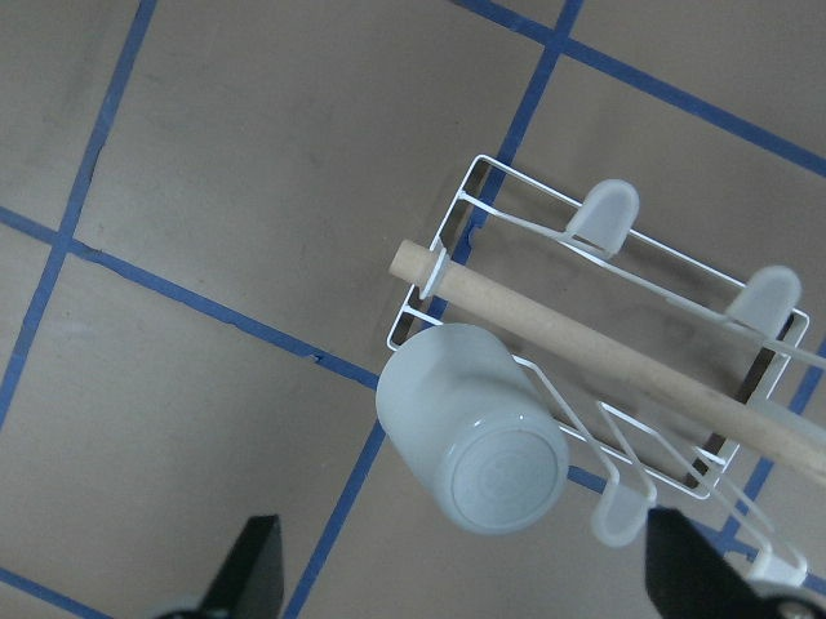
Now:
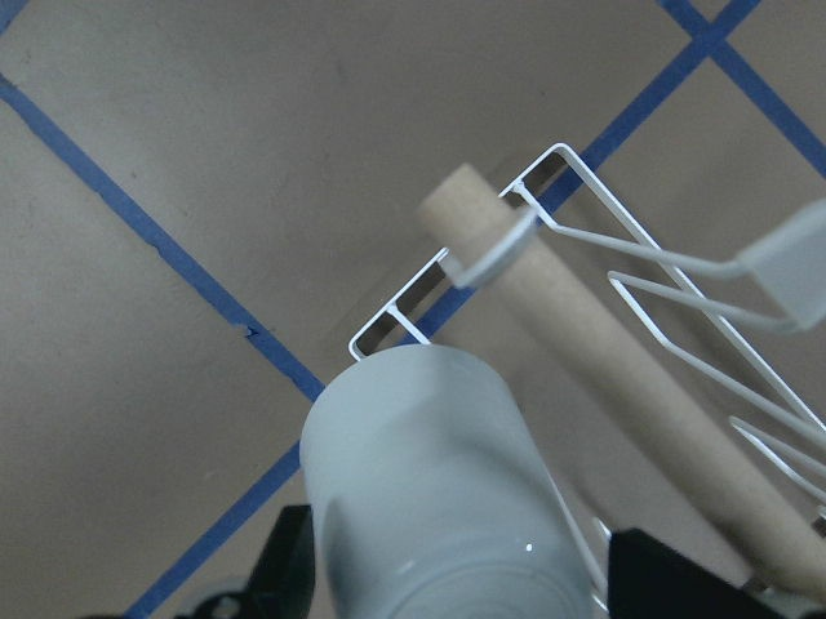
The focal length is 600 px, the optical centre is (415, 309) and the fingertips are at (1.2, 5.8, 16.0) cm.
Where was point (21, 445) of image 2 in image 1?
[191, 488]
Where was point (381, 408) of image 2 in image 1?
[417, 375]
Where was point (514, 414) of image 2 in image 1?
[499, 353]
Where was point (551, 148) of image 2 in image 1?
[475, 161]
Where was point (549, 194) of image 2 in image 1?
[485, 190]
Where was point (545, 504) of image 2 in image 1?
[522, 396]
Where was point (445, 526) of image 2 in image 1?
[468, 424]
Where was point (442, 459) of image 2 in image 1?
[455, 388]
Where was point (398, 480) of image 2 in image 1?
[438, 410]
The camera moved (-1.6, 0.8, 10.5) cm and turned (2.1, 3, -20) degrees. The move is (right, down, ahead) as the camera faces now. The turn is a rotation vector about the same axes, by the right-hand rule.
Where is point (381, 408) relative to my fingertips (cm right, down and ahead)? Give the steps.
Same point in image 1: (417, 375)
Lens distortion: small
With the camera's turn undone = (417, 375) rotated by (-2.1, -3, 20) degrees = (359, 388)
Parallax in x = 359 − 381 = -22 px
Pixels from centre = 359 − 415 = -56 px
Depth = (focal length × move right − pixels from centre × move ahead) / parallax = (600 × (-1.6) − (-56) × 10.5) / (-22) = (-960 − (-588)) / (-22) = -372 / (-22) = 16.9 cm
Right of the camera = (x − centre x) × depth / focal length = (381 − 415) × 16.9 / 600 = -1.0 cm
Down from the camera = (y − centre y) × depth / focal length = (408 − 309) × 16.9 / 600 = 2.8 cm
Offset = (right, down, depth) − fingertips = (-1.0, 2.8, 16.9) − (1.2, 5.8, 16.0) = (-2.2, -3.0, 0.9) cm
Between the fingers? no
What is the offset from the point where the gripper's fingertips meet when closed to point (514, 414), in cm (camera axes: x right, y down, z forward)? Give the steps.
Same point in image 1: (499, 353)
Lens distortion: small
With the camera's turn undone = (499, 353) rotated by (-2.1, -3, 20) degrees = (444, 395)
Parallax in x = 444 − 514 = -70 px
Pixels from centre = 444 − 415 = 29 px
Depth = (focal length × move right − pixels from centre × move ahead) / parallax = (600 × (-1.6) − 29 × 10.5) / (-70) = (-960 − 304.5) / (-70) = -1264.5 / (-70) = 18.1 cm
Right of the camera = (x − centre x) × depth / focal length = (514 − 415) × 18.1 / 600 = 3.0 cm
Down from the camera = (y − centre y) × depth / focal length = (414 − 309) × 18.1 / 600 = 3.2 cm
Offset = (right, down, depth) − fingertips = (3.0, 3.2, 18.1) − (1.2, 5.8, 16.0) = (1.8, -2.6, 2.1) cm
Between the fingers? no
